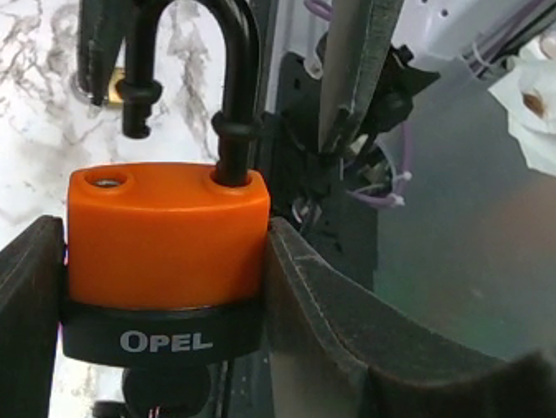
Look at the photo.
camera depth of the spot at (518, 301) (mm): 676
farther from camera (the spot at (254, 278) vs the spot at (365, 245)): spot at (365, 245)
the spot at (365, 245) to the spot at (414, 144) straight line (mm): 168
the spot at (414, 144) depth estimate (mm): 705
depth reading for the spot at (466, 235) (mm): 678
